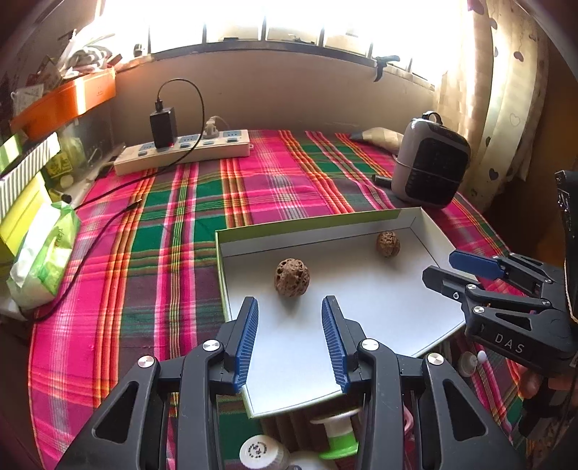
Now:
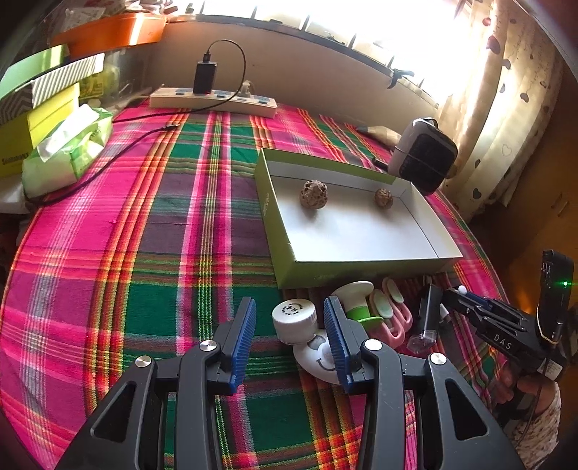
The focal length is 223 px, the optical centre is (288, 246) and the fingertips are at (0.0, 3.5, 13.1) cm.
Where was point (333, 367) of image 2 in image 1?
out of view
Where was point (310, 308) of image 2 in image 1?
[274, 451]
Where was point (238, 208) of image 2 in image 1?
[203, 317]
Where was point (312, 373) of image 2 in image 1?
out of view
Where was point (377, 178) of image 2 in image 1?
[377, 217]
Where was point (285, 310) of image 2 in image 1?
[251, 449]
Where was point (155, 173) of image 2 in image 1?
[119, 278]
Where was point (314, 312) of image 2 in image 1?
[279, 454]
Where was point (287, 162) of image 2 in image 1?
[254, 236]
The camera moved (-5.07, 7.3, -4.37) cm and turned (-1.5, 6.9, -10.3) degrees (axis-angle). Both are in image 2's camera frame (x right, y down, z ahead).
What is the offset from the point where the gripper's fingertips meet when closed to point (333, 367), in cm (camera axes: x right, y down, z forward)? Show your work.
Match in image 1: out of view, so can't triangulate
Depth by eye ≈ 11.4 cm
Right of the camera ≈ 2.6 cm
Down from the camera ≈ 7.0 cm
Offset = (right, down, depth) - fingertips = (2.6, 7.0, 11.4) - (0.0, 3.5, 13.1) = (2.6, 3.5, -1.7) cm
Between the fingers? no
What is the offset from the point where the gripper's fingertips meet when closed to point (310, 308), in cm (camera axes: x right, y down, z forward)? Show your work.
Match in image 1: (274, 451)
Lens distortion: too large to triangulate
Depth by eye ≈ 12.9 cm
Right of the camera = (x - centre x) * depth / focal length = (310 - 288) * 12.9 / 223 = 1.3 cm
Down from the camera = (y - centre y) * depth / focal length = (308 - 246) * 12.9 / 223 = 3.6 cm
Offset = (right, down, depth) - fingertips = (1.3, 3.6, 12.9) - (0.0, 3.5, 13.1) = (1.3, 0.1, -0.2) cm
Between the fingers? yes
